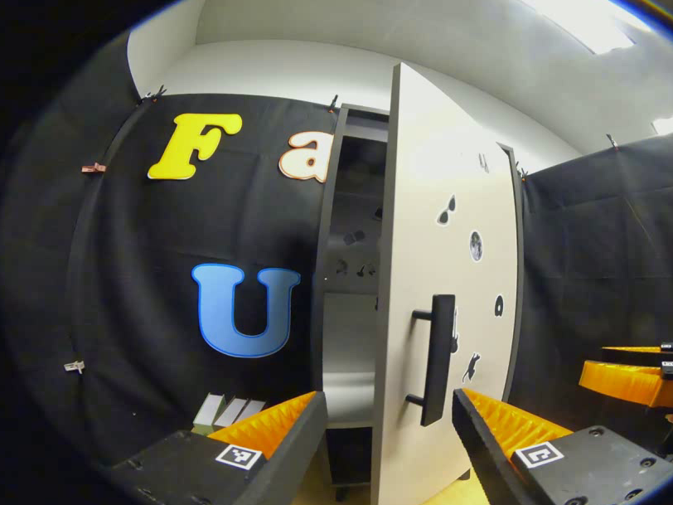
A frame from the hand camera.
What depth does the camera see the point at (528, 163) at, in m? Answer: It's about 1.337 m away.
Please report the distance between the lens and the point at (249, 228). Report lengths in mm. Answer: 825 mm or so.
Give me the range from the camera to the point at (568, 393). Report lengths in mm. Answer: I'd estimate 582 mm.
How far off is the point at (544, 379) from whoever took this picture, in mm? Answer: Roughly 691 mm from the viewpoint.
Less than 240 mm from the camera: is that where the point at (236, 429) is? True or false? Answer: true
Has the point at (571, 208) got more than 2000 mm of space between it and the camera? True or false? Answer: false
